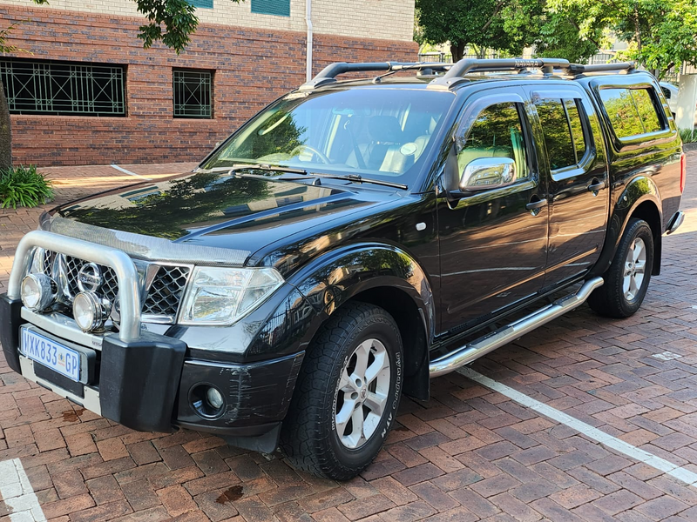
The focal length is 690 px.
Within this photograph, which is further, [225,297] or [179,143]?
[179,143]

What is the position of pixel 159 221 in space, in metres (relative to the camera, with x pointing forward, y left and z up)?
(3.16, 0.86, 0.18)

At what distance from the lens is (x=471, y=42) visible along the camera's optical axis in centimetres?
2698

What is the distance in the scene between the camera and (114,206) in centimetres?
347

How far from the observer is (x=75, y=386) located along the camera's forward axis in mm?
3037

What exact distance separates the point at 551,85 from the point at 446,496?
3.00m

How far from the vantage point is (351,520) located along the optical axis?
10.1 feet

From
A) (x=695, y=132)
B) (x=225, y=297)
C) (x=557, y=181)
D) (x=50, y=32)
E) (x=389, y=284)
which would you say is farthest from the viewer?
(x=695, y=132)

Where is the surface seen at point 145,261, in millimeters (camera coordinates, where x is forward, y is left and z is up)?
(2936, 856, -2)

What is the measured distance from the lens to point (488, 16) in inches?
1041

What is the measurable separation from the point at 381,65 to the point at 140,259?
9.50 ft

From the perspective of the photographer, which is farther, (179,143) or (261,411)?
(179,143)

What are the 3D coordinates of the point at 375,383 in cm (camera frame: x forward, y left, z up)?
(348, -13, -61)

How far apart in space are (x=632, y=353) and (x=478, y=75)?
94.2 inches

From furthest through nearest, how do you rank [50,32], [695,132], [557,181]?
[695,132] > [50,32] > [557,181]

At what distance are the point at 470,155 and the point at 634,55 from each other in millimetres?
18801

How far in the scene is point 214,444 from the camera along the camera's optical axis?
12.3ft

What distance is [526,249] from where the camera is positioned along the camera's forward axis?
4.41 metres

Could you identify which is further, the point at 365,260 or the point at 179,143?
the point at 179,143

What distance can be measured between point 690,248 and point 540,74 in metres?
4.92

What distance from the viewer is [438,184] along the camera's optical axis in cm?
375

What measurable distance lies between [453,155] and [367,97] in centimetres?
77

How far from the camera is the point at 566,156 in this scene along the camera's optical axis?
4871mm
